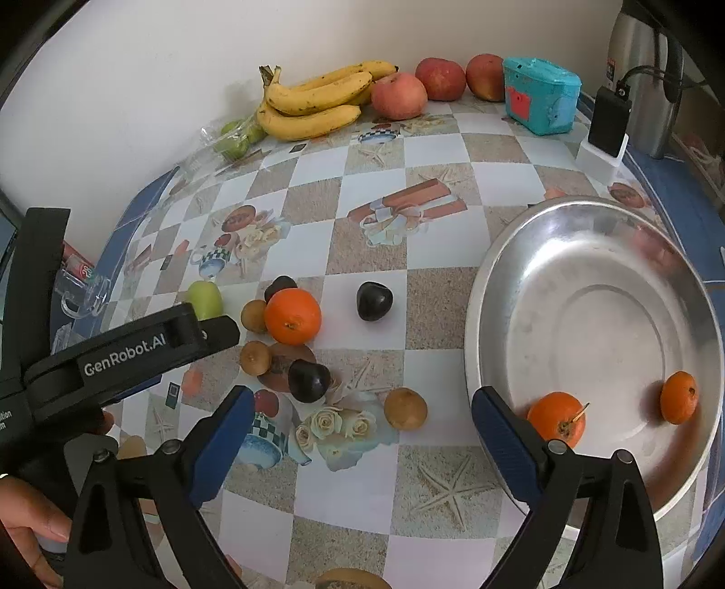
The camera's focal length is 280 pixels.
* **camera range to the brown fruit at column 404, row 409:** 14.5 centimeters
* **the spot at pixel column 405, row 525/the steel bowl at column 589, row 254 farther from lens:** the steel bowl at column 589, row 254
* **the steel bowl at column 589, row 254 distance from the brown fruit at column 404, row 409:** 18.4 centimeters
